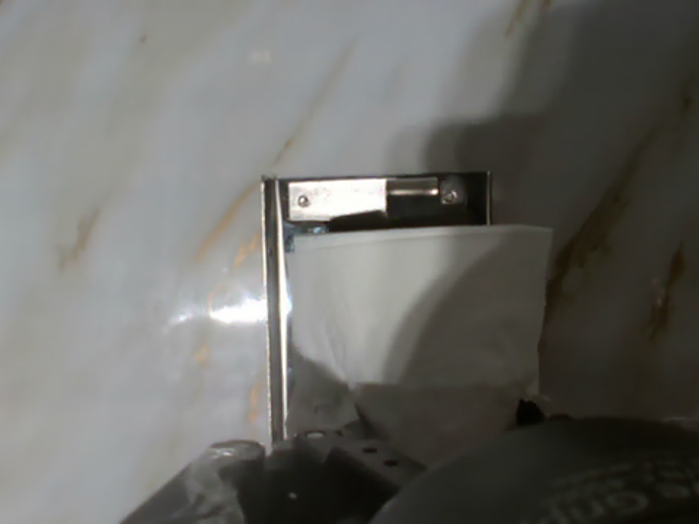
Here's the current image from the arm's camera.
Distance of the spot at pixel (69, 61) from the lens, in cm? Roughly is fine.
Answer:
Looks like 30 cm.
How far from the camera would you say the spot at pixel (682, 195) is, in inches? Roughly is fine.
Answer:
That's 12 in.
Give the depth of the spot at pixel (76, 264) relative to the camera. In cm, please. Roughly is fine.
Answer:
That's 30 cm.
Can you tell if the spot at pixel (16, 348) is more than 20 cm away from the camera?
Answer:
yes
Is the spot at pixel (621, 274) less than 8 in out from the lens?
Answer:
no
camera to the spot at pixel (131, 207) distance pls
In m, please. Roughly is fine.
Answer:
Roughly 0.30 m from the viewpoint.
